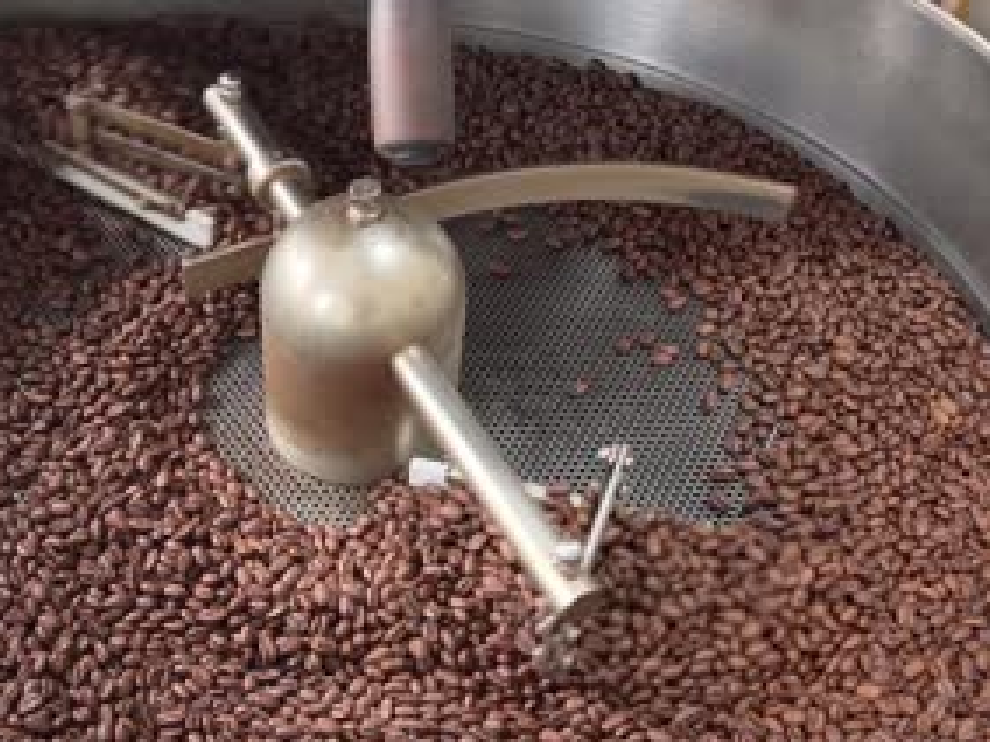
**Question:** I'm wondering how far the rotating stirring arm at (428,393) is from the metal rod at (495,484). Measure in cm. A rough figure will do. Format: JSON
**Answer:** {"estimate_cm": 6}

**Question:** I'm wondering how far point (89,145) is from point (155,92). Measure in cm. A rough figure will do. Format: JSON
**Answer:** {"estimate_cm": 5}

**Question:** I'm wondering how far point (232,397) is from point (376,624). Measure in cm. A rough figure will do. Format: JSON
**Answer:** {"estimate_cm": 18}

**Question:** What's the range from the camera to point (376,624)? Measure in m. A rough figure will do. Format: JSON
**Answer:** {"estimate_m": 1.07}

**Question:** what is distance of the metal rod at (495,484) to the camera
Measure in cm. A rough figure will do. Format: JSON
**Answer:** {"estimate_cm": 99}

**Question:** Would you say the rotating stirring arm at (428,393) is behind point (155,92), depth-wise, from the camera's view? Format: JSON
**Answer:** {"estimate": false}

